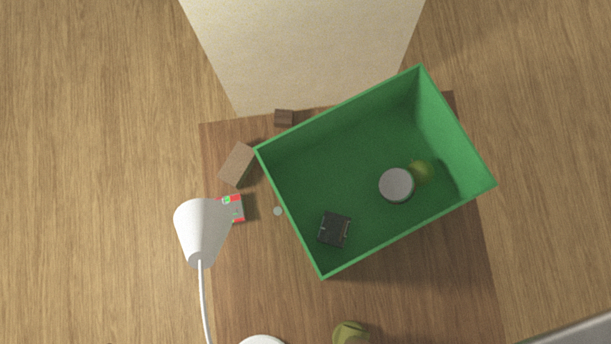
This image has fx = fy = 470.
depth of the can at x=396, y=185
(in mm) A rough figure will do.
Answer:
1079
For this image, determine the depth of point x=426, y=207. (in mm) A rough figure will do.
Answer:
1143
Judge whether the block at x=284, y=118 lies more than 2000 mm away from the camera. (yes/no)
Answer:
no
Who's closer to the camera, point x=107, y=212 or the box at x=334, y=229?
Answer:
box at x=334, y=229
